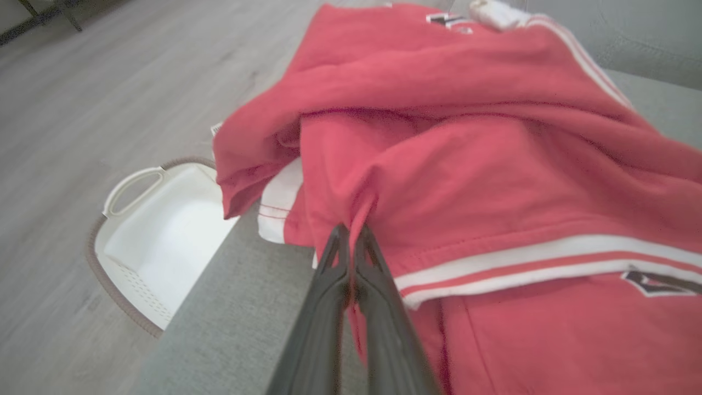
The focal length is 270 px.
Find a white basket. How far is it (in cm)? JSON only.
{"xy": [159, 230], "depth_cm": 48.7}
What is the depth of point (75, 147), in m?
0.75
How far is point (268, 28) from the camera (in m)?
1.02
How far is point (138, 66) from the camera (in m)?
0.95
